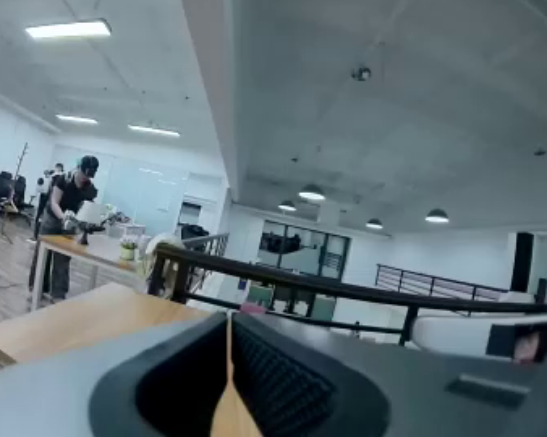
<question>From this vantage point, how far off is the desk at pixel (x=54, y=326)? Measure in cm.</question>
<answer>The depth is 53.7 cm.</answer>
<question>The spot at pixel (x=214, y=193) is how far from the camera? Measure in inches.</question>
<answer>Close to 223.5 in.</answer>
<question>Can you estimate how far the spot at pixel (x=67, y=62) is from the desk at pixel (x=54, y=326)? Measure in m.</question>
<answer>The distance is about 5.266 m.</answer>
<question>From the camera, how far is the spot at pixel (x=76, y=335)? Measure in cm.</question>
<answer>Maybe 55.7 cm.</answer>
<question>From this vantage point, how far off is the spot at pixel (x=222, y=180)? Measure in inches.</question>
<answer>Roughly 225.4 in.</answer>
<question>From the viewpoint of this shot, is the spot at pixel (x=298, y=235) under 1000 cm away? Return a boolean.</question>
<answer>True</answer>
